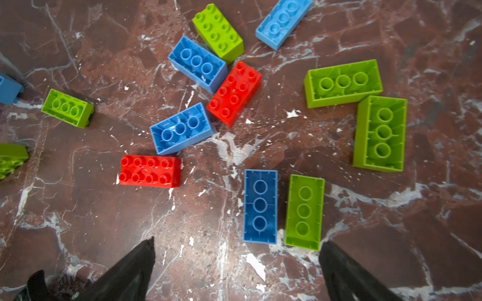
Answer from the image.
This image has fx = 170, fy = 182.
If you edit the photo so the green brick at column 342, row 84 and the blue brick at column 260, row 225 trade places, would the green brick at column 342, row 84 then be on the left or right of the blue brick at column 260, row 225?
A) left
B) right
A) left
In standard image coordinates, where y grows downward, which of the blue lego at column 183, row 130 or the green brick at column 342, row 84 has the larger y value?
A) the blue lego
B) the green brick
A) the blue lego
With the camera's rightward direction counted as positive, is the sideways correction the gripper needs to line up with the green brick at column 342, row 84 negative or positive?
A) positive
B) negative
A) positive
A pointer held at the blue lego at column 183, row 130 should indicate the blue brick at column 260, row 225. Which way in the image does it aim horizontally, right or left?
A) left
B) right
B) right
